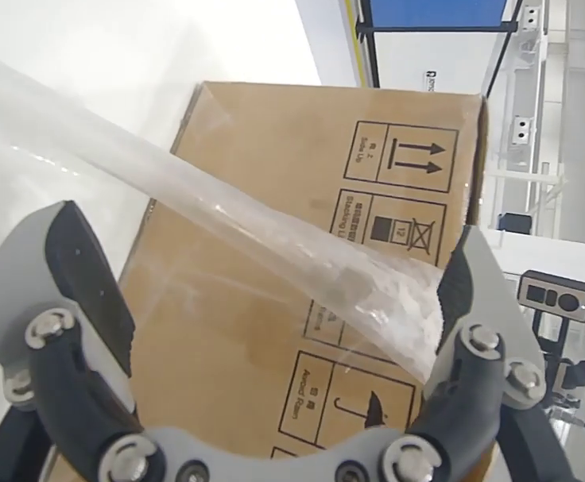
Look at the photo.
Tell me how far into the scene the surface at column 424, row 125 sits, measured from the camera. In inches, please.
7.1in
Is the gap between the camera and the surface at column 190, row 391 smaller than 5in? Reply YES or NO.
NO
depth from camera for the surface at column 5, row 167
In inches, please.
5.3in
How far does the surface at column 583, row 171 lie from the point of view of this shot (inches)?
308.2in
